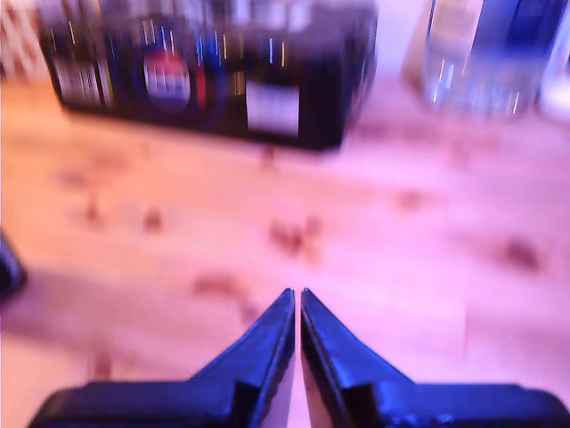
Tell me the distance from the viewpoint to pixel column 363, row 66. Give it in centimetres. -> The range from the camera to pixel column 363, row 66 is 50.1 cm.
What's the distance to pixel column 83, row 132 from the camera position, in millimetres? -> Pixel column 83, row 132 sits 510 mm from the camera.
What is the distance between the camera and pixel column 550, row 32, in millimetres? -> The camera is separated from pixel column 550, row 32 by 455 mm.
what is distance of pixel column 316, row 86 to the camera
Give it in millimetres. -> From the lens, pixel column 316, row 86 is about 410 mm away.
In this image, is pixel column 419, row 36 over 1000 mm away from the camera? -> no
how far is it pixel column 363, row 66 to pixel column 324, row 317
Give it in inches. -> Between pixel column 363, row 66 and pixel column 324, row 317, the distance is 17.9 in.
